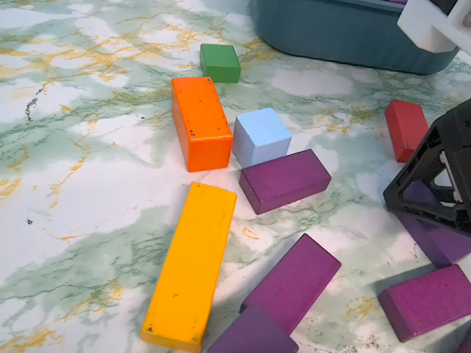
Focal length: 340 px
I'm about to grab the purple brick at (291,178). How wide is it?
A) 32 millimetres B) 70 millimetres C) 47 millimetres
A) 32 millimetres

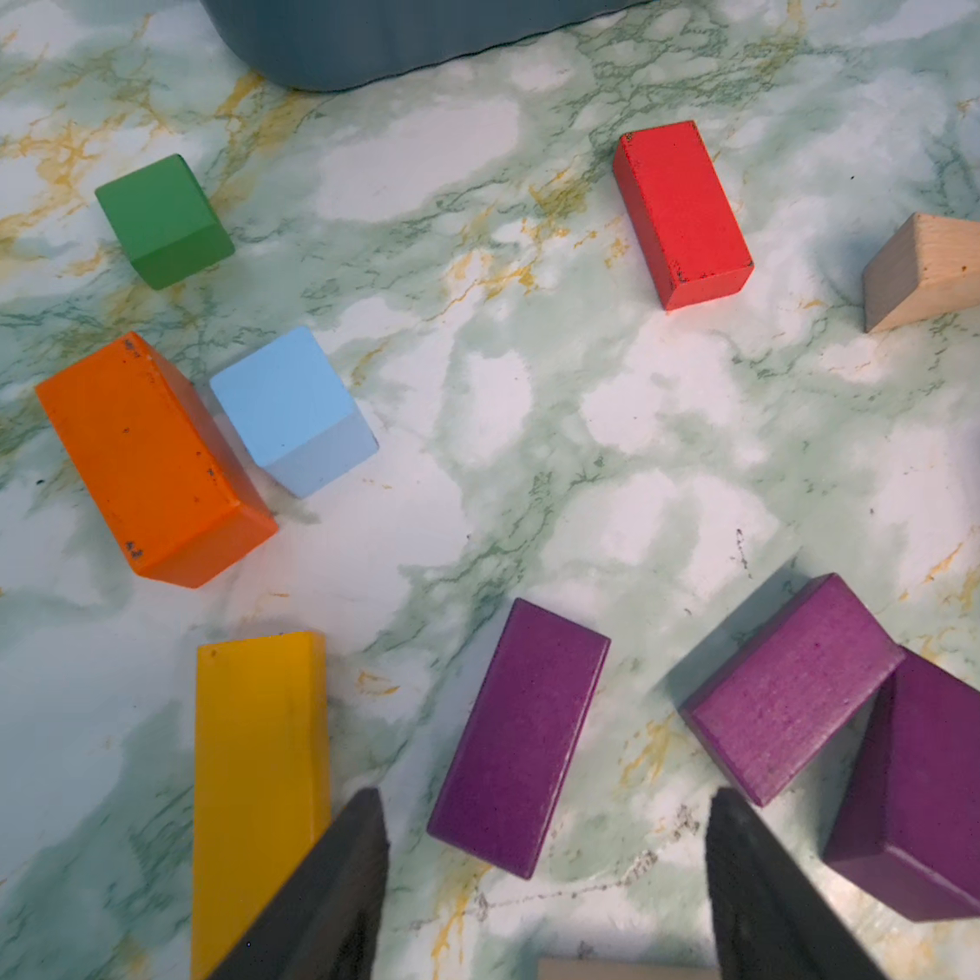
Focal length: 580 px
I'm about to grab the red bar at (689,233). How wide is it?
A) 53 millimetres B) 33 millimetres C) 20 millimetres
B) 33 millimetres

